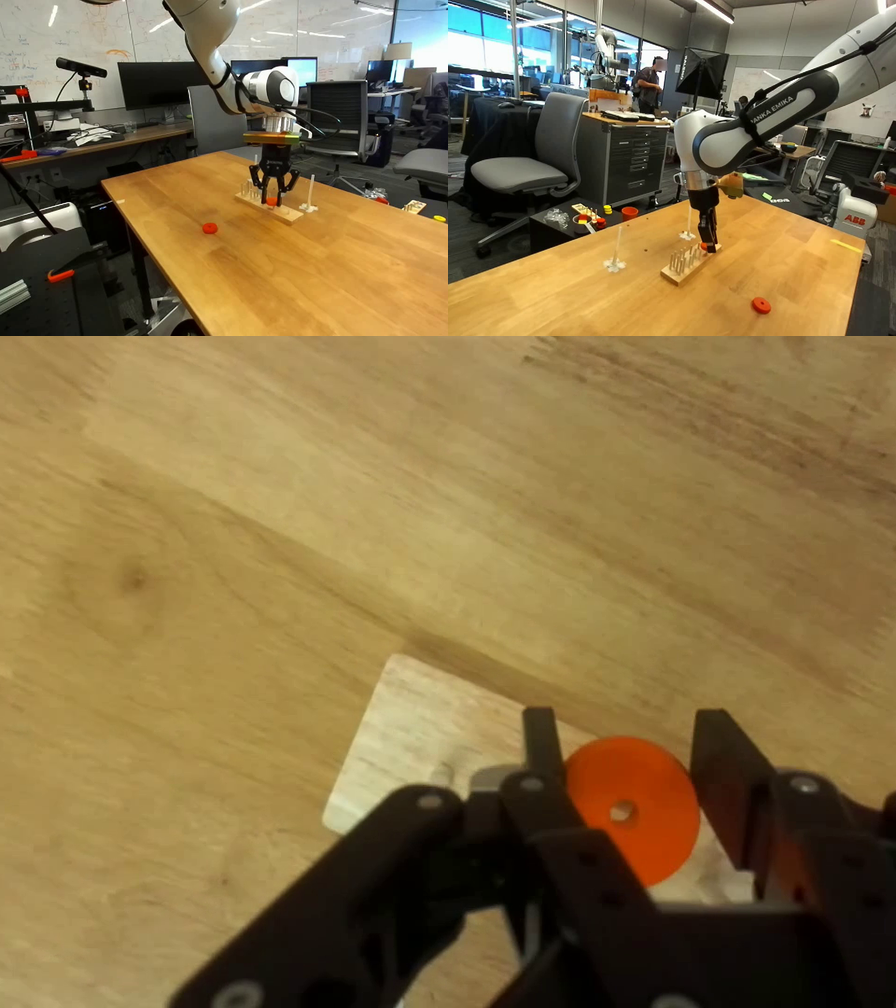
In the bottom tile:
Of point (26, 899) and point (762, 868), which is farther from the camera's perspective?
point (26, 899)

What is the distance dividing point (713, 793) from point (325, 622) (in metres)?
0.120

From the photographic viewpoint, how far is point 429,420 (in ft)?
0.676

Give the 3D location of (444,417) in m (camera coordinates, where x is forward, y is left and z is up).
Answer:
(0.206, 0.001, 0.076)

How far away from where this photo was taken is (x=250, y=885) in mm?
210

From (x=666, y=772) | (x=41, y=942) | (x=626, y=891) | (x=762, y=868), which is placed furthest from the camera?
(x=41, y=942)

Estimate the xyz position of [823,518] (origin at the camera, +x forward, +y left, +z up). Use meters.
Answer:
(0.197, -0.112, 0.046)

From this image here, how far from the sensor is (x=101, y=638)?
21.5 cm

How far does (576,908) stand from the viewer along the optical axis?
8.6cm

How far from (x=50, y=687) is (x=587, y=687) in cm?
16.1

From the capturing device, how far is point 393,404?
207 millimetres

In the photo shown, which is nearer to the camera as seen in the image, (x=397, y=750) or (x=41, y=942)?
(x=397, y=750)

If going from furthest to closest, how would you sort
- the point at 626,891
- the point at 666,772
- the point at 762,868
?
the point at 666,772 > the point at 762,868 > the point at 626,891

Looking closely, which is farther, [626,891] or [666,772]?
[666,772]

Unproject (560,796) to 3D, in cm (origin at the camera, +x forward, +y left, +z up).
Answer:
(12.2, -2.0, -2.2)

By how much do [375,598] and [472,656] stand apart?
34mm

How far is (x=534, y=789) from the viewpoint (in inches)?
4.90

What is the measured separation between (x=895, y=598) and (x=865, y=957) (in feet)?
0.522

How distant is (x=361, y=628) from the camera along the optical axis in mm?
208

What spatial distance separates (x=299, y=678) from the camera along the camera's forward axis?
0.686 feet

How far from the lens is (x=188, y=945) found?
0.212m

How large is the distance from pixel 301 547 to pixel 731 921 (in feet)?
0.528

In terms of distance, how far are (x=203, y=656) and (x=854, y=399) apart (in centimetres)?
20.9
